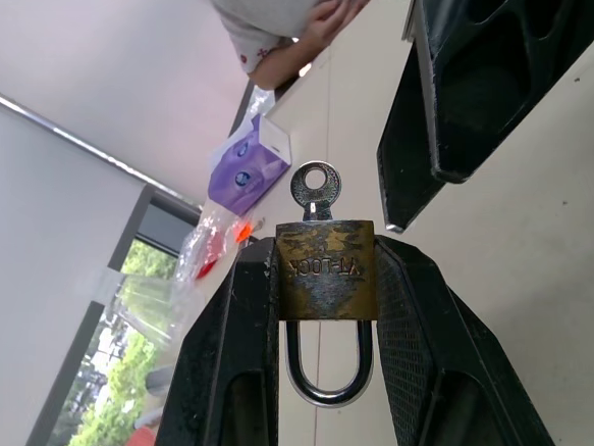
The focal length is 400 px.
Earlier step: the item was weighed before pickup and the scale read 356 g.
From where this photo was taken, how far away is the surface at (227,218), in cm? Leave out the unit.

63.9

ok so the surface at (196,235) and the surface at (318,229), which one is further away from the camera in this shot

surface at (196,235)

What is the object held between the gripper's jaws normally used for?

Locking things securely

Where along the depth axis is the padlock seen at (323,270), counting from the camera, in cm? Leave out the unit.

9.3

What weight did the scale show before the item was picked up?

356 g

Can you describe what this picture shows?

A black gripper holds a worn brass padlock with a key in it above a pale tabletop, with a purple box, clear plastic, a window and part of a person in the background.

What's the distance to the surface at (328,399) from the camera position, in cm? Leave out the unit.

9.8

